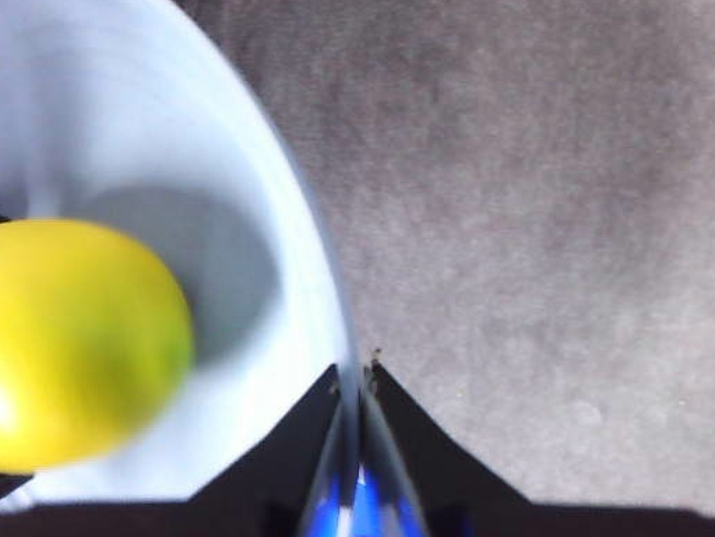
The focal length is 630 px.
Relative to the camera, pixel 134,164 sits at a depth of 16.7 centimeters.
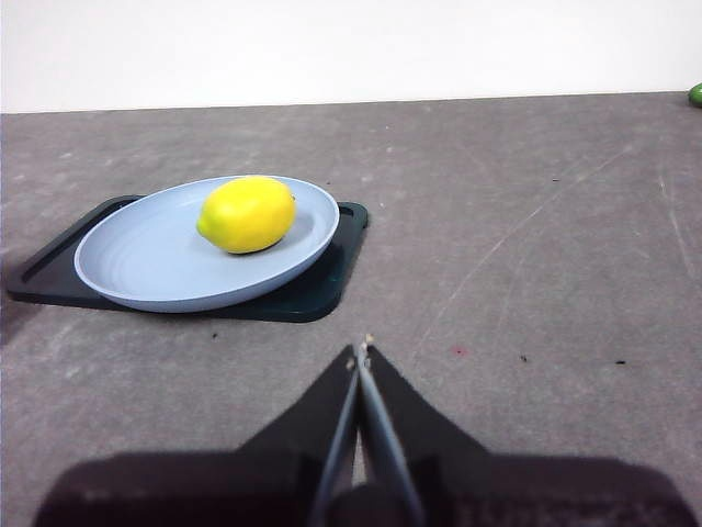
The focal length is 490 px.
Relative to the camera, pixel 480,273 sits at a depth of 36.1 centimeters.
